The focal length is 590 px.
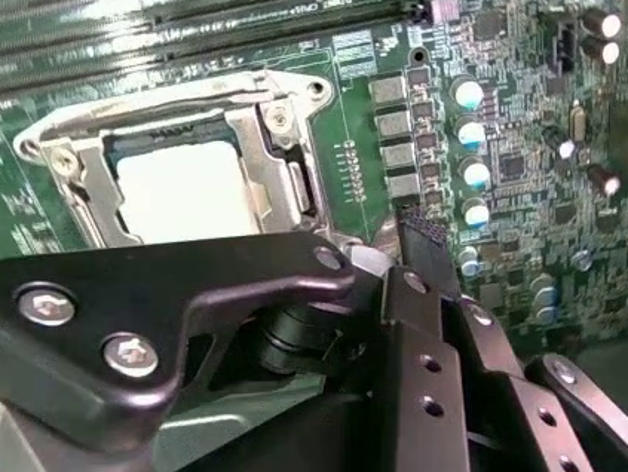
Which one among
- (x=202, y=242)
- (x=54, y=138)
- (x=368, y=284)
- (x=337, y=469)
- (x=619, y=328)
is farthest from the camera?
(x=619, y=328)

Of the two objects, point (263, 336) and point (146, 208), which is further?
point (146, 208)

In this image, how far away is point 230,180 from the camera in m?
0.190

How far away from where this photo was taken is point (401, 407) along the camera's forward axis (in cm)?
7.7

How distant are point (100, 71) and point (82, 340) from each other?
0.131m

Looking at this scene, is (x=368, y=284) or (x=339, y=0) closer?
(x=368, y=284)

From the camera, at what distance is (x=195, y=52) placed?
0.178 m

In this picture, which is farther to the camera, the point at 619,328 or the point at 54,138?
the point at 619,328

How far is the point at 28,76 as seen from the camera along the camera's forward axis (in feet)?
0.602

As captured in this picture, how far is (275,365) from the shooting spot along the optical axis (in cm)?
10.8

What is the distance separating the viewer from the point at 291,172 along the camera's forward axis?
19.0 centimetres

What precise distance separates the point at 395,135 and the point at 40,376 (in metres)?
0.140

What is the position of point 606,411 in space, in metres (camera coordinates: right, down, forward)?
(0.056, 0.033, 0.105)

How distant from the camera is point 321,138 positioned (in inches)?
7.47

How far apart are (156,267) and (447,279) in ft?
0.235

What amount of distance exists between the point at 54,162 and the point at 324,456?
0.154 meters

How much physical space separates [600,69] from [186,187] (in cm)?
13.3

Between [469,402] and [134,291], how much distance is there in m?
0.061

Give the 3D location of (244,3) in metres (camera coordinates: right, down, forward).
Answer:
(-0.019, -0.065, 0.171)

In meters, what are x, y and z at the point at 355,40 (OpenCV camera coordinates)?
(0.012, -0.057, 0.175)

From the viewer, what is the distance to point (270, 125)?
0.184 m

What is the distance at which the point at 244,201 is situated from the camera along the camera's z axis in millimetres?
194

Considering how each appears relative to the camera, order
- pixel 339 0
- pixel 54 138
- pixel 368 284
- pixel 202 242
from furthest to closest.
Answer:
pixel 54 138 > pixel 339 0 > pixel 368 284 > pixel 202 242
